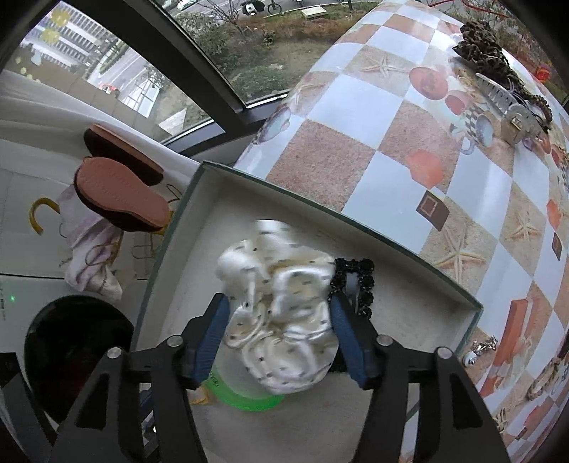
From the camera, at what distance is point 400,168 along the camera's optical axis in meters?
0.14

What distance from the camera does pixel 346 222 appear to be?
0.11 meters

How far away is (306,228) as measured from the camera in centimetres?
14.9

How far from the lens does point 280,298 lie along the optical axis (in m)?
0.11

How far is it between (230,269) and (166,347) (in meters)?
0.05

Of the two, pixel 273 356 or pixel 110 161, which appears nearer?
pixel 273 356

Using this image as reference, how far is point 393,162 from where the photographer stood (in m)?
0.14

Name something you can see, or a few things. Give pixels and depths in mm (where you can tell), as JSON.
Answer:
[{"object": "dark bead string", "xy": [546, 108]}, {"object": "bangle", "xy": [249, 401]}, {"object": "checkered tablecloth", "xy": [356, 142], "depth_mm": 149}, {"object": "hair clip", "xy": [512, 121]}, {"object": "box", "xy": [171, 242], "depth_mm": 154}, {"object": "scrunchie", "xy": [281, 313], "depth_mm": 109}]

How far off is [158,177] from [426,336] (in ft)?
1.92

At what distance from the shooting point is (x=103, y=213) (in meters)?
0.31

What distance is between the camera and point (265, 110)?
62.8 centimetres

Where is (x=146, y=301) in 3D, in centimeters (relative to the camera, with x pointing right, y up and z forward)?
(-11.2, -5.0, 15.6)

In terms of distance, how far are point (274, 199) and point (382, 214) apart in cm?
7.5

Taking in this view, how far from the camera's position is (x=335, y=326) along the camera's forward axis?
0.11 meters

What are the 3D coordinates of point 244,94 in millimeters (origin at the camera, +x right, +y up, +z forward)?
(-117, 508, 616)

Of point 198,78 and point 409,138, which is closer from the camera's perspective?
point 409,138

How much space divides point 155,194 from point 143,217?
6.3cm

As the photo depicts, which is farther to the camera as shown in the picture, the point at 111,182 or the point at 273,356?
the point at 111,182
